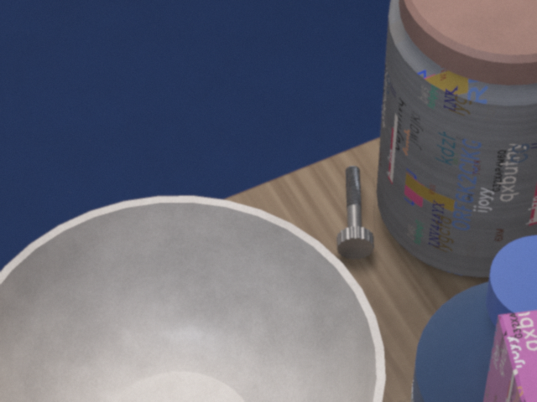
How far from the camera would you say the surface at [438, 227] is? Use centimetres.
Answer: 67.7
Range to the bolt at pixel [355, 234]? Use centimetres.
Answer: 69.7
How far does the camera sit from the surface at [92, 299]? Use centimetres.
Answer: 66.7
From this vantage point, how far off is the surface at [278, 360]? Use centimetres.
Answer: 66.5
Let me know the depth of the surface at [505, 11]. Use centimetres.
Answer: 61.4
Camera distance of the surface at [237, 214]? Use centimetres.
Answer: 65.6
